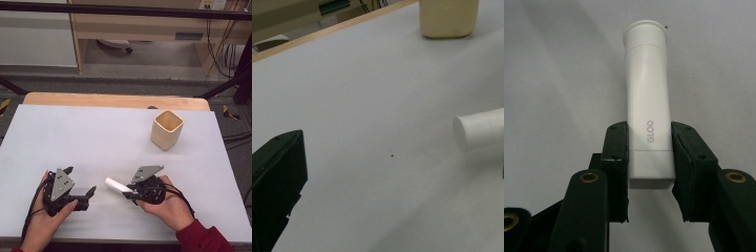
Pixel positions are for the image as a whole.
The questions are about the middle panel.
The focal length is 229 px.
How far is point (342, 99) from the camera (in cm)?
27.0
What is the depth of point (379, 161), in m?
0.198
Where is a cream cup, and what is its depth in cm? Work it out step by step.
Location: (448, 17)
Edges: (420, 19), (476, 19)
Size in the image = 476 - 420 = 56 px
Actual size ~ 7.9 cm
Depth = focal length * actual size / size in the image = 229 * 7.9 / 56 = 32.3 cm
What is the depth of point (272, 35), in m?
1.309
